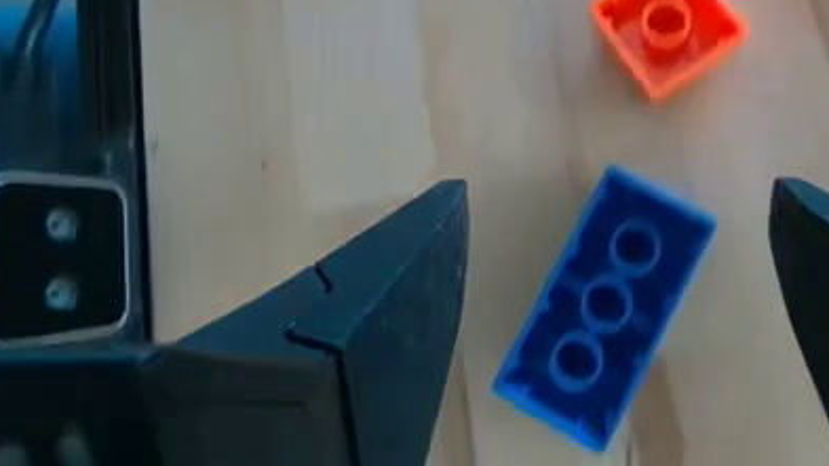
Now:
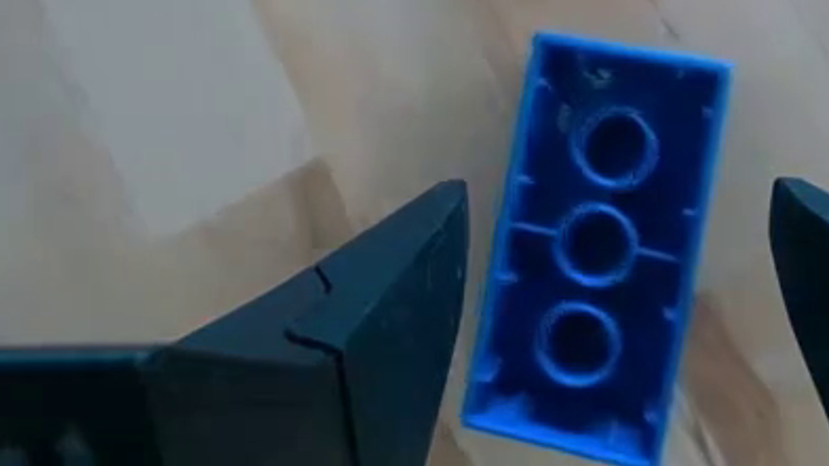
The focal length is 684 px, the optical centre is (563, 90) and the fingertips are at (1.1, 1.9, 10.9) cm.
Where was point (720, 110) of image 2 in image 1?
[702, 248]
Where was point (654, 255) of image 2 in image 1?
[638, 320]
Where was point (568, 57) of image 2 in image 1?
[624, 190]
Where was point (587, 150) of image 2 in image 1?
[617, 244]
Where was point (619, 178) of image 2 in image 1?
[631, 267]
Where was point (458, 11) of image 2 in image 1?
[558, 132]
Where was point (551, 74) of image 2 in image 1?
[611, 196]
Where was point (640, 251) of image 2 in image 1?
[630, 316]
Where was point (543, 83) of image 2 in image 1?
[603, 198]
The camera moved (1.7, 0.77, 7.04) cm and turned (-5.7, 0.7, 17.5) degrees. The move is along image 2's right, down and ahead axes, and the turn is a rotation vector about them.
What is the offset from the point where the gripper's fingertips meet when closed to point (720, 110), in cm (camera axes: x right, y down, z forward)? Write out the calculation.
Match in image 1: (702, 248)
Lens distortion: small
Without the rotation = (702, 248) rotated by (5.7, -0.7, -17.5) degrees = (722, 132)
Disparity in y = 132 − 110 = 22 px
Pixels from centre = 132 − 90 = 42 px
Depth = (focal length × move down − pixels from centre × move ahead) / disparity = (684 × 0.77 − 42 × 7.04) / 22 = (526.68 − 295.68) / 22 = 231 / 22 = 10.5 cm
Right of the camera = (x − centre x) × depth / focal length = (720 − 563) × 10.5 / 684 = 2.4 cm
Down from the camera = (y − centre y) × depth / focal length = (110 − 90) × 10.5 / 684 = 0.3 cm
Offset = (right, down, depth) − fingertips = (2.4, 0.3, 10.5) − (1.1, 1.9, 10.9) = (1.3, -1.6, -0.4) cm
Would the fingertips close on that exact spot? maybe
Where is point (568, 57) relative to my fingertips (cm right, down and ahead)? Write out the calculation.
Match in image 1: (624, 190)
Lens distortion: small
Without the rotation = (624, 190) rotated by (5.7, -0.7, -17.5) degrees = (632, 101)
Disparity in x = 632 − 568 = 64 px
Pixels from centre = 632 − 563 = 69 px
Depth = (focal length × move right − pixels from centre × move ahead) / disparity = (684 × 1.7 − 69 × 7.04) / 64 = (1162.8 − 485.76) / 64 = 677.04 / 64 = 10.6 cm
Right of the camera = (x − centre x) × depth / focal length = (568 − 563) × 10.6 / 684 = 0.1 cm
Down from the camera = (y − centre y) × depth / focal length = (57 − 90) × 10.6 / 684 = -0.5 cm
Offset = (right, down, depth) − fingertips = (0.1, -0.5, 10.6) − (1.1, 1.9, 10.9) = (-1.0, -2.4, -0.3) cm
Would the fingertips close on that exact spot? no
